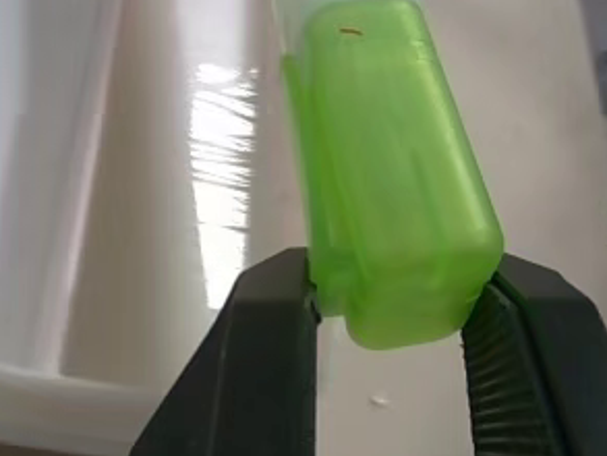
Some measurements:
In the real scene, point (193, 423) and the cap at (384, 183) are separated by 3 cm, point to point.
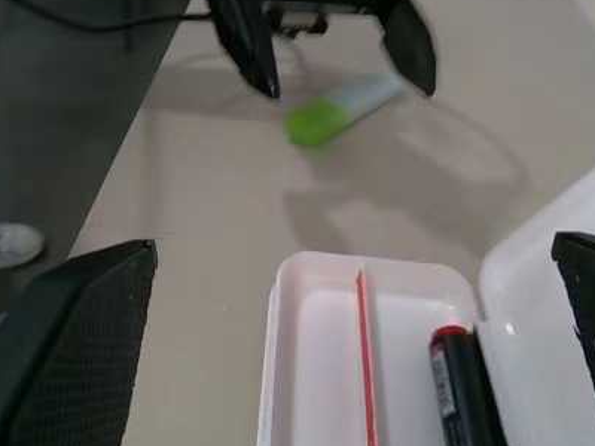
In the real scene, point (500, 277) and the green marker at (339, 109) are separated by 18 cm, point to point.
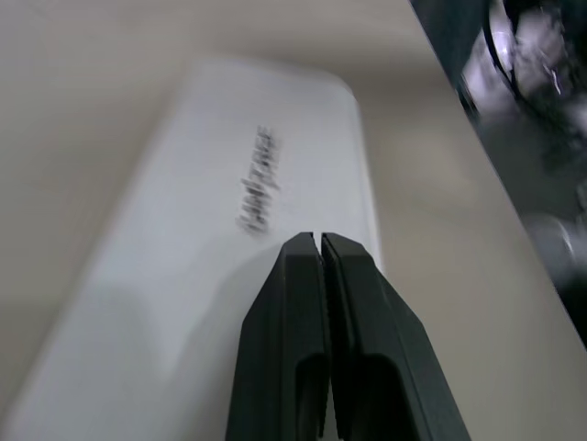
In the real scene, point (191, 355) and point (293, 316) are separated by 4 cm, point to point.
